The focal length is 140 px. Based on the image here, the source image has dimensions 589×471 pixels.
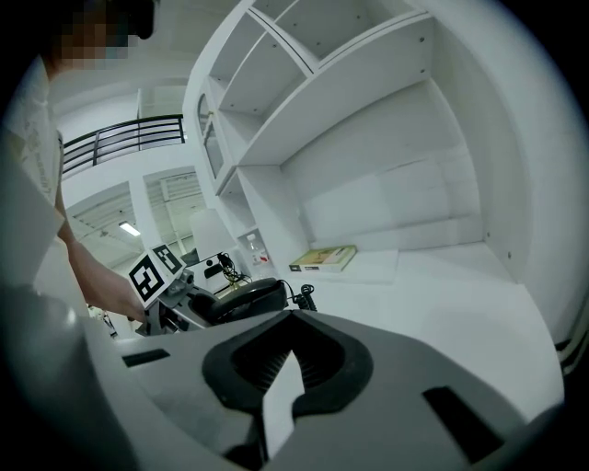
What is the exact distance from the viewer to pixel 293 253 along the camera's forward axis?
24.20 inches

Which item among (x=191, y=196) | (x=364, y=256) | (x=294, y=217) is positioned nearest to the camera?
(x=364, y=256)

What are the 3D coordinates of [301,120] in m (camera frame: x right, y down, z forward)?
(0.018, -0.355, 0.340)

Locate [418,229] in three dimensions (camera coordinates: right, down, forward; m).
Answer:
(0.384, -0.029, 0.351)

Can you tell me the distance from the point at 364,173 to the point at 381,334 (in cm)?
49.4

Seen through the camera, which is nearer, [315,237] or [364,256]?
[364,256]

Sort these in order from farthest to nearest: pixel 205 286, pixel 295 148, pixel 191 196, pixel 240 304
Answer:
pixel 191 196, pixel 205 286, pixel 295 148, pixel 240 304

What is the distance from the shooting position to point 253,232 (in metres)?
0.558

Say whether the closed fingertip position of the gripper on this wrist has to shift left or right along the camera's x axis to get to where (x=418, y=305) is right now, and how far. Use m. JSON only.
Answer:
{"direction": "right", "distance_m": 0.239}

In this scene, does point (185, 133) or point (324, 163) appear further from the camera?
point (185, 133)

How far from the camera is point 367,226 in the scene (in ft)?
1.572

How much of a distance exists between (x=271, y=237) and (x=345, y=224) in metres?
0.304

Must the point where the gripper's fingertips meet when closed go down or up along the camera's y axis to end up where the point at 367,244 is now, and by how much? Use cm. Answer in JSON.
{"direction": "up", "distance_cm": 3.3}

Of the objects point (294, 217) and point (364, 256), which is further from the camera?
point (294, 217)

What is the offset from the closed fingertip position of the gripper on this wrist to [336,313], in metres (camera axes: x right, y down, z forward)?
(0.099, 0.113, 0.176)

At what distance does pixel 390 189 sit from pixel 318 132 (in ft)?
1.083

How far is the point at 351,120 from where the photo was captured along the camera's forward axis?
1.228 ft

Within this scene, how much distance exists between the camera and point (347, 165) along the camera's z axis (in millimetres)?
451

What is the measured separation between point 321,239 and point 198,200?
340.9cm

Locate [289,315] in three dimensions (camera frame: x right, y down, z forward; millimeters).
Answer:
(-4, 59, 99)

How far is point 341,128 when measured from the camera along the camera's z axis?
0.406 metres

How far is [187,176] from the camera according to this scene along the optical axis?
2020 mm

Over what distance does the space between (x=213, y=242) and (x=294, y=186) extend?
0.434m

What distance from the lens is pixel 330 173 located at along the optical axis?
0.505m

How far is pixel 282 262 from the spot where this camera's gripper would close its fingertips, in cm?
47.0

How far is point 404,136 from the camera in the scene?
295 mm

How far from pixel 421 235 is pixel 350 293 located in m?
0.298
